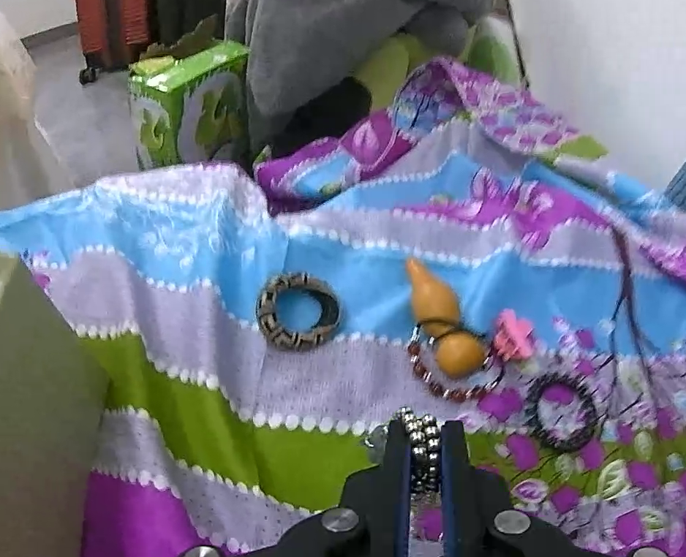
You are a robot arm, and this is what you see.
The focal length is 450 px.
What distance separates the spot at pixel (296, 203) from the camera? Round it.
around 58 cm
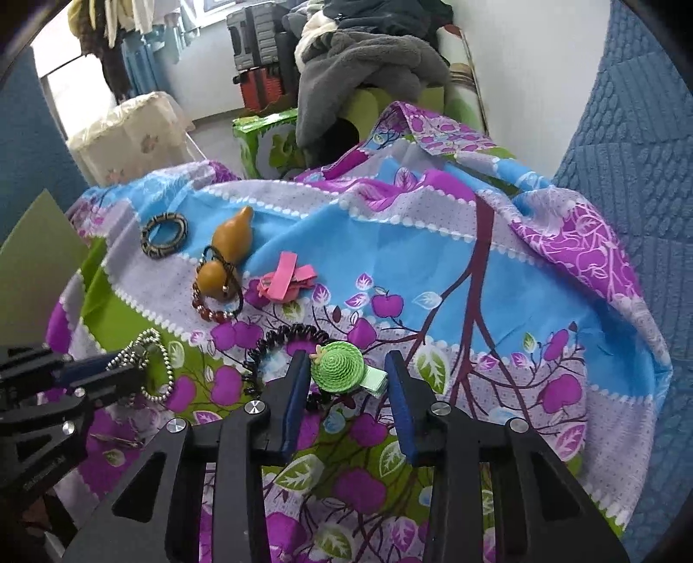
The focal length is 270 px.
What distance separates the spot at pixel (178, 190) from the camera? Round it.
around 24 cm
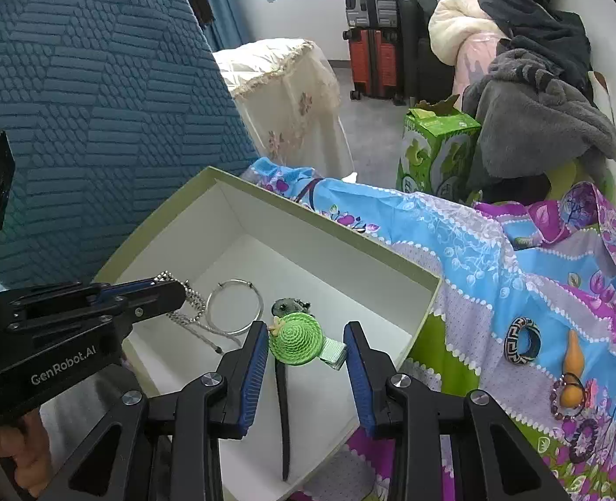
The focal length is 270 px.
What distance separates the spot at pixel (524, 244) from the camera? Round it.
around 37 cm
